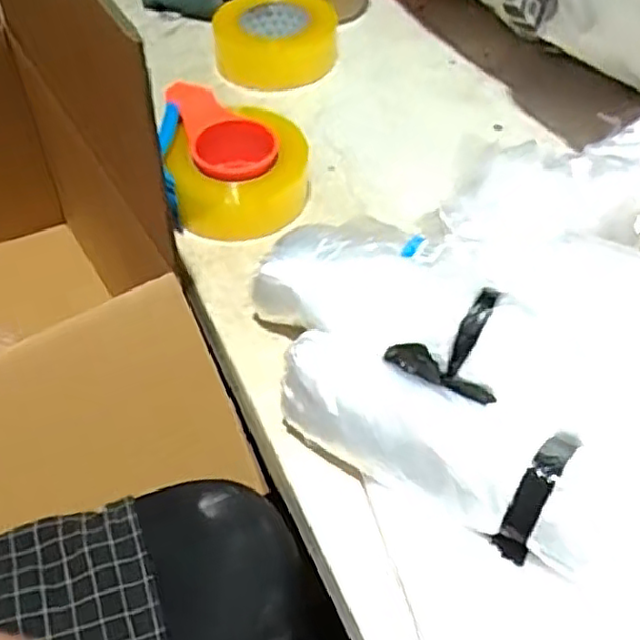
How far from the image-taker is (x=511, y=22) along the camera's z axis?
2.706ft

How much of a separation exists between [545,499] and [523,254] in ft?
0.63

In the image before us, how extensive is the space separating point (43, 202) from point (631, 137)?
67.3cm

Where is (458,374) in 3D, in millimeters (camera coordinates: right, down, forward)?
(93, 37, 507)

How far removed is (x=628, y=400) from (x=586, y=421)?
0.101ft

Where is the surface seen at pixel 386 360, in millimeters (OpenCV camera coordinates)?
(46, 28, 518)

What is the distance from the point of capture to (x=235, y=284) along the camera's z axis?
612 millimetres

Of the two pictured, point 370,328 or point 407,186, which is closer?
point 370,328

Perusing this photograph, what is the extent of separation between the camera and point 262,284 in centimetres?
55.2

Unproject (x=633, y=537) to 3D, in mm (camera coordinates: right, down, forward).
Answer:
(182, 128, 447)

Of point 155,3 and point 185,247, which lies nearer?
point 185,247

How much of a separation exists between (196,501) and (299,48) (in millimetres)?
557

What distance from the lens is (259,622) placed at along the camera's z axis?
17.25 inches

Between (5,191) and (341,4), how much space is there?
461mm

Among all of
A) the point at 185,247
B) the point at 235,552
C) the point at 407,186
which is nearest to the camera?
the point at 235,552

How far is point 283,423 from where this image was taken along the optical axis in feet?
1.73

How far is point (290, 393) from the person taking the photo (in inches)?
19.74

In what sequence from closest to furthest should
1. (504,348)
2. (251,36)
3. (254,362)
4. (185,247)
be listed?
1. (504,348)
2. (254,362)
3. (185,247)
4. (251,36)

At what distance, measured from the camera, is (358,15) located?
0.89 meters

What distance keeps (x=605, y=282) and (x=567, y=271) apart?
25 mm

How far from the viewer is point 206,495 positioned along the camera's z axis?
456 mm

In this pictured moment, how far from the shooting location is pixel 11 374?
1.728 ft

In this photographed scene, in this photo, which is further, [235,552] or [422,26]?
[422,26]
